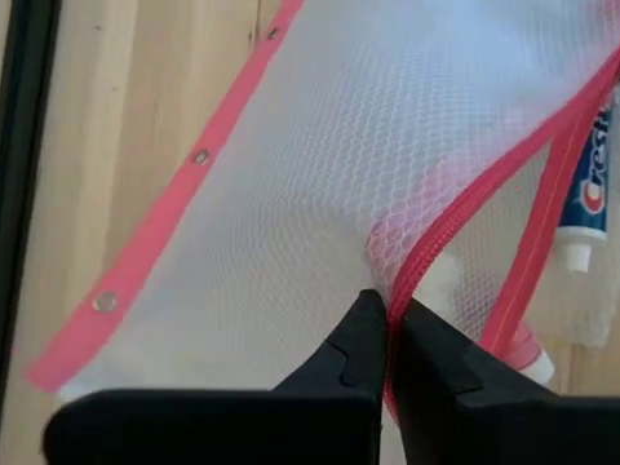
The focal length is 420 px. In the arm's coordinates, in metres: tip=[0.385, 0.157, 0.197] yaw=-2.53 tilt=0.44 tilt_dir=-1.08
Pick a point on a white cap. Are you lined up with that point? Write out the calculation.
White cap: at (575, 251)
Spot straight below the gripper: (333, 285)
Offset right in the image ≈ 0.185 m
Offset up in the image ≈ 0.024 m
Image right, in the arm's axes = (cos(yaw), sin(yaw)) = (cos(-2.53), sin(-2.53)) = (-0.819, -0.574)
Image up, in the arm's axes = (-sin(yaw), cos(yaw)) = (0.574, -0.819)
Move = offset right × image right + offset up × image up = 0.185 × (-0.819, -0.574) + 0.024 × (0.574, -0.819) = (-0.138, -0.126) m
Target = tip + move = (0.385, 0.157) + (-0.138, -0.126) = (0.247, 0.031) m
Distance to move = √((-0.138)² + (-0.126)²) = 0.187 m
Lined up (within 0.02 m)? 0.187 ≥ 0.02, so no
